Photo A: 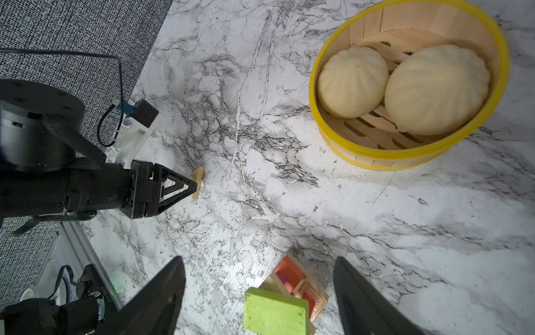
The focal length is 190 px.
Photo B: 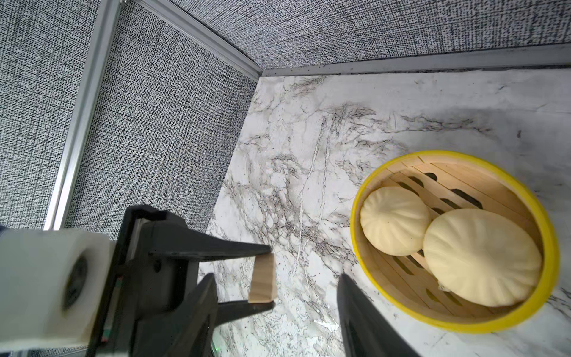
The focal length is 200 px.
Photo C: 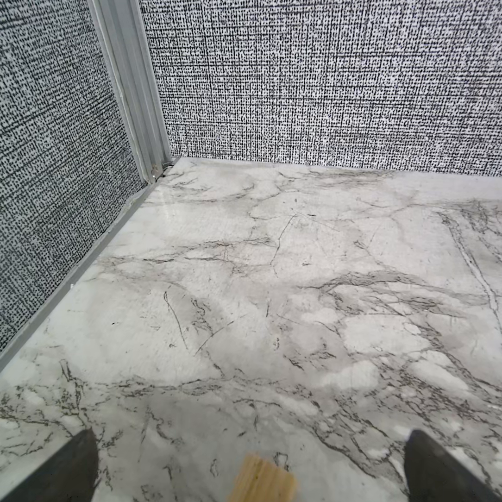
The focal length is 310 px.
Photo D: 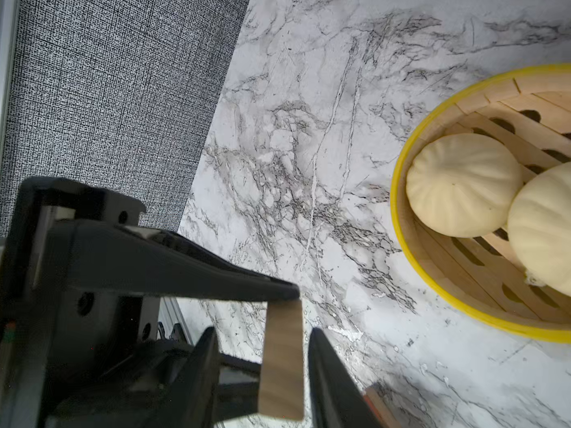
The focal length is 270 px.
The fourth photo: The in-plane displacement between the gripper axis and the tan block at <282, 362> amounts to 0.7 centimeters right and 0.1 centimeters down.
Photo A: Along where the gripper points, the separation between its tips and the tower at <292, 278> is 7.8 centimeters.
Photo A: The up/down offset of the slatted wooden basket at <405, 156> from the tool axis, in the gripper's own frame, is 1.4 centimeters up.
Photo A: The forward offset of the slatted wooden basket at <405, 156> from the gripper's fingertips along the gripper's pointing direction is 9.1 centimeters.
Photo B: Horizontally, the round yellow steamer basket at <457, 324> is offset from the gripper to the right.
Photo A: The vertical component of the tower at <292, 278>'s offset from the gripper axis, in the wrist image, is 13.0 centimeters down.
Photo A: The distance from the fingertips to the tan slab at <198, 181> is 27.6 centimeters.
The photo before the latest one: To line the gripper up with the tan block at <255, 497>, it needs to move 0.5 centimeters right.
